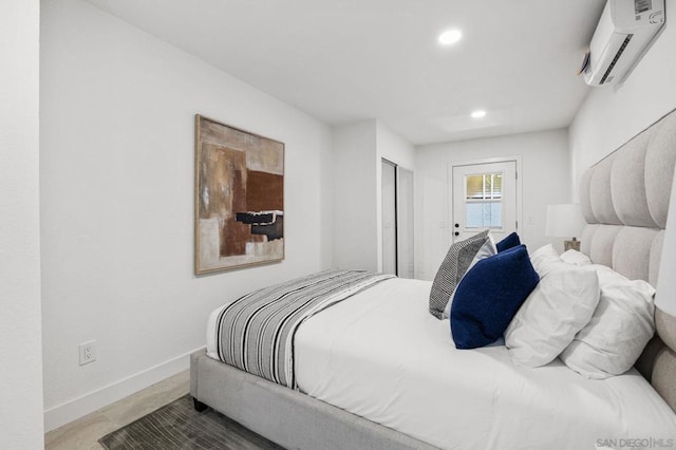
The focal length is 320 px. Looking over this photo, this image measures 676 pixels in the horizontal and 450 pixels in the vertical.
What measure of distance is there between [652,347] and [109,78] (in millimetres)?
3014

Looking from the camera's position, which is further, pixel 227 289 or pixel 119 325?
pixel 227 289

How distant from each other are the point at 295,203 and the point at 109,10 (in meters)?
2.17

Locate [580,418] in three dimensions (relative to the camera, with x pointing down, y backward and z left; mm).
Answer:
(581, -952, -727)

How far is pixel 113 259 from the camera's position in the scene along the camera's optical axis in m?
2.00

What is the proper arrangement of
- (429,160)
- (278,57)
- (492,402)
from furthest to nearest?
(429,160)
(278,57)
(492,402)

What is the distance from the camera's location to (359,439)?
4.15ft

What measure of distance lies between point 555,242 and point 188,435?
15.4 feet

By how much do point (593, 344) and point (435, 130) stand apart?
3830mm

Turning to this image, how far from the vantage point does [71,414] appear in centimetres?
180

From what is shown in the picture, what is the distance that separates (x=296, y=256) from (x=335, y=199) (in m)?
1.06

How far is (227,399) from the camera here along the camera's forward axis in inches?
65.3

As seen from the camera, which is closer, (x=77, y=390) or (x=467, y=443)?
(x=467, y=443)

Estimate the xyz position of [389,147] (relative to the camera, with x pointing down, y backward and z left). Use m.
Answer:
(-1.08, -4.39, -0.71)

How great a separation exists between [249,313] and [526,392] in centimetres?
129

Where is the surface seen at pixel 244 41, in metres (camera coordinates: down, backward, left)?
(-1.34, -2.31, 0.68)

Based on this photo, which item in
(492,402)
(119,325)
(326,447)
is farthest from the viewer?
(119,325)

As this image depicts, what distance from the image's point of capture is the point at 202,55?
2.50 m

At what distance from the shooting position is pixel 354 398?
1.32 meters

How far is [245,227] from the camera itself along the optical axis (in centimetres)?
290

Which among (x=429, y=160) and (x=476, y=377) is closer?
(x=476, y=377)

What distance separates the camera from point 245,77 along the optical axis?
9.43 feet

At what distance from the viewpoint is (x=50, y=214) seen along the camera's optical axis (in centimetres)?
173
